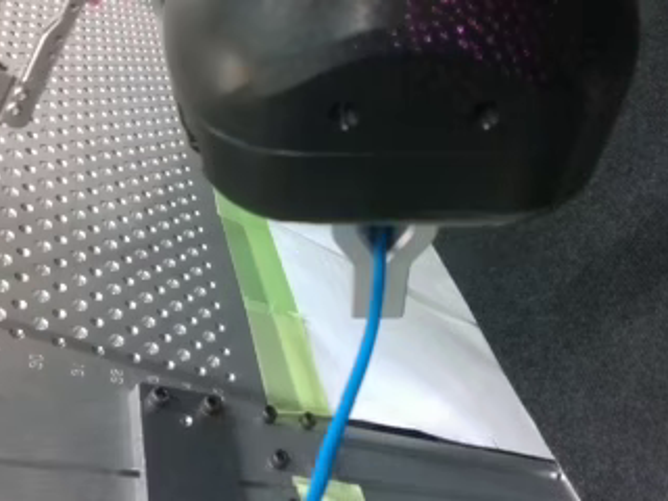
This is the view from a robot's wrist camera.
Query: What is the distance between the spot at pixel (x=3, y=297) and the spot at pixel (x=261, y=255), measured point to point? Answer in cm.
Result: 21.5 centimetres
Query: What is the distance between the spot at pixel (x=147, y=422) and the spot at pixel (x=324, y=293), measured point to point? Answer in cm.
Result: 23.6 centimetres
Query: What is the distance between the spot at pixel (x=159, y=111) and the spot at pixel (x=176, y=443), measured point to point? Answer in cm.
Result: 35.5 centimetres
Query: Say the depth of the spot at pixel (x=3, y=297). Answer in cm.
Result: 31.7 centimetres
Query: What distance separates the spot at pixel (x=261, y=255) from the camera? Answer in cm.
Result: 50.1 centimetres
